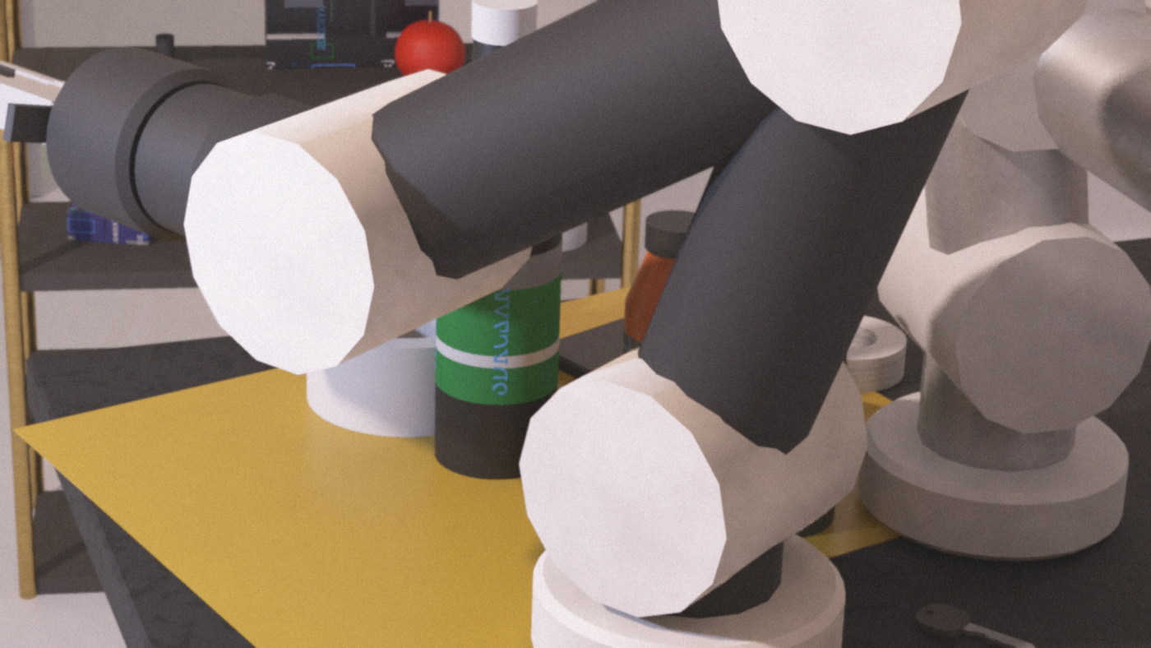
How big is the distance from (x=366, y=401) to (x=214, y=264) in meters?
0.245

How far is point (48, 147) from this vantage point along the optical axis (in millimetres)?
1216

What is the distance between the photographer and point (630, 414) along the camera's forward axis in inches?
42.05

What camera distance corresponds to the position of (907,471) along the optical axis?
124.9cm

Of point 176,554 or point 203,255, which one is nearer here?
point 203,255

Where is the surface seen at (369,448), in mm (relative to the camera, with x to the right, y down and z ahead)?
(-102, 62, 1332)

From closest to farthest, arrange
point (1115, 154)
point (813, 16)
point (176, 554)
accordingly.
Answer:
1. point (813, 16)
2. point (1115, 154)
3. point (176, 554)

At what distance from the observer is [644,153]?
1028 mm

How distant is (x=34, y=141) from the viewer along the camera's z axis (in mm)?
1218

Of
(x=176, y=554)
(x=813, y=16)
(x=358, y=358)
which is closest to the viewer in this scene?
(x=813, y=16)

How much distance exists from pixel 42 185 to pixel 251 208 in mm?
2642

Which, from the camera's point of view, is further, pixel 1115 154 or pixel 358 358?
pixel 358 358

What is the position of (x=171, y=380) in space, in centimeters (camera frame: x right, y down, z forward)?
(-21.0, 2.9, 140.2)

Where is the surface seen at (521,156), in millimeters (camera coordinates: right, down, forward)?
(-21, -65, 1043)

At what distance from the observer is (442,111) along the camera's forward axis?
1064 millimetres

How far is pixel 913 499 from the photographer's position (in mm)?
1246

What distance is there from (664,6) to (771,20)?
53 mm

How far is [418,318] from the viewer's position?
3.643 feet

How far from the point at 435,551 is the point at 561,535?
138mm

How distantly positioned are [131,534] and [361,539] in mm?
105

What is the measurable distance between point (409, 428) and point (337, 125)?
292 millimetres

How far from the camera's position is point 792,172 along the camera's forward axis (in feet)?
3.305
